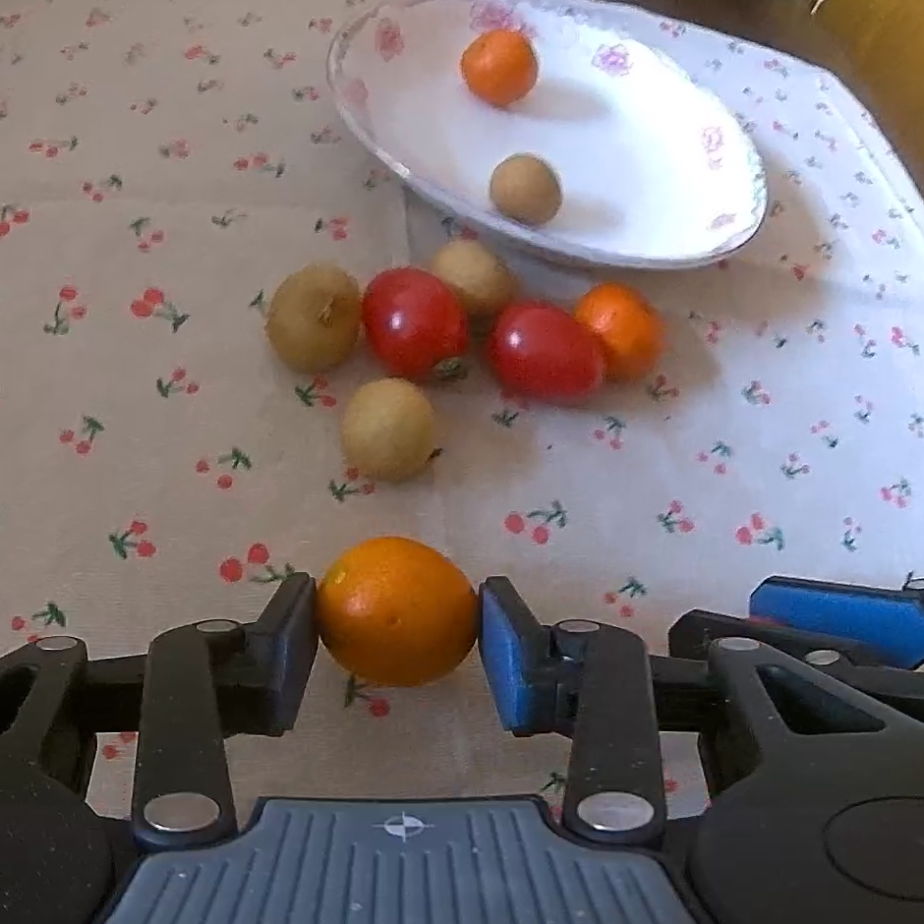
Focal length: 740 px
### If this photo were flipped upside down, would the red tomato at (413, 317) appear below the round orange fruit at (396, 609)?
yes

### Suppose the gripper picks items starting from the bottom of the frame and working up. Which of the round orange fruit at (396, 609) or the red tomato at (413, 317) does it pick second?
the red tomato

